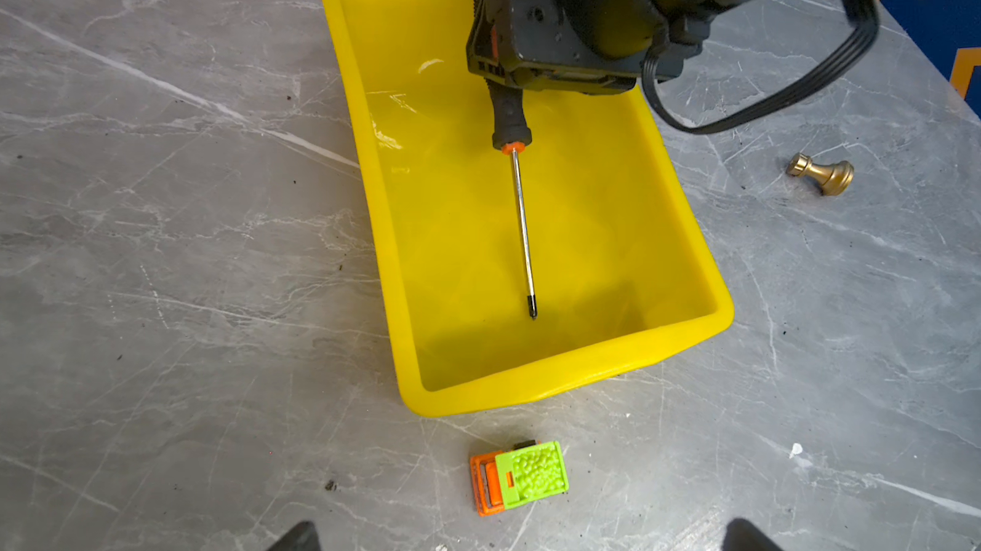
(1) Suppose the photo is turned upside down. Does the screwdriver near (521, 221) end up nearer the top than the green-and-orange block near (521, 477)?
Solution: no
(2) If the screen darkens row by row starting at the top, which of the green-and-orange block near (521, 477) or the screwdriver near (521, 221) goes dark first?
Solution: the screwdriver
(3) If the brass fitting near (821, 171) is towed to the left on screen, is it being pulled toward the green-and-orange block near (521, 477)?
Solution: yes
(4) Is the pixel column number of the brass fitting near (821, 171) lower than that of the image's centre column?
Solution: no
